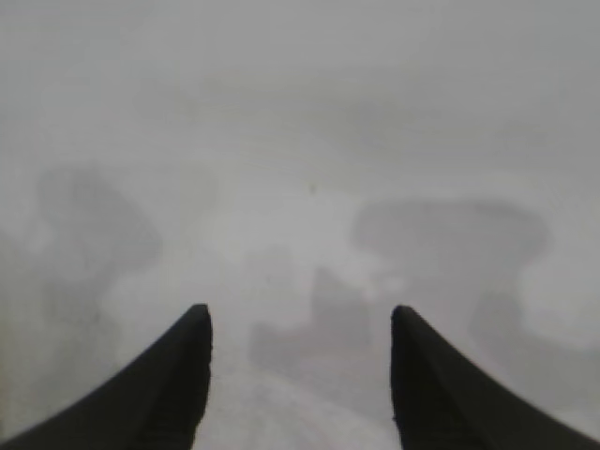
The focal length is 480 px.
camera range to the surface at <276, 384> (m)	0.227
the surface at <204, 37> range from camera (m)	0.266
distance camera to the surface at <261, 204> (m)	0.242
